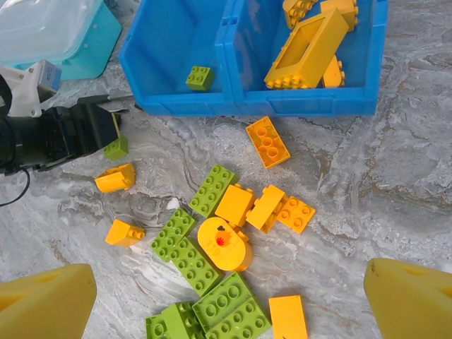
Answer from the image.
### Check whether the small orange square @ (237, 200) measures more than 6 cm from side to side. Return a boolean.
false

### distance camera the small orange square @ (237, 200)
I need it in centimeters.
31.0 cm

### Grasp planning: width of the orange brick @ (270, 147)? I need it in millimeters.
31 mm

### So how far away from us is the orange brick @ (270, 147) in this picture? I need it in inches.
12.9 in

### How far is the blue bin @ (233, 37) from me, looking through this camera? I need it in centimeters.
29.0 cm

